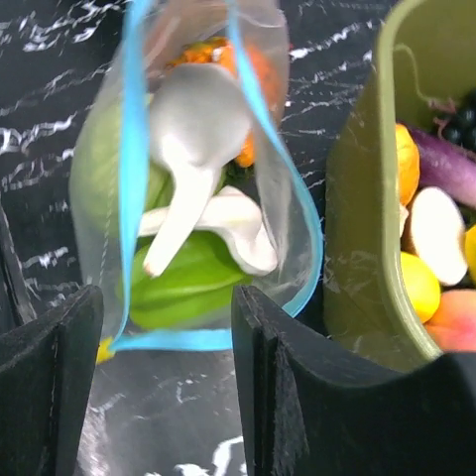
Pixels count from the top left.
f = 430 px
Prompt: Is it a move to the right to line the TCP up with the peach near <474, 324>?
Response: Yep.

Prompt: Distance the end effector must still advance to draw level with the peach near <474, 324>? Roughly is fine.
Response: Roughly 6 cm.

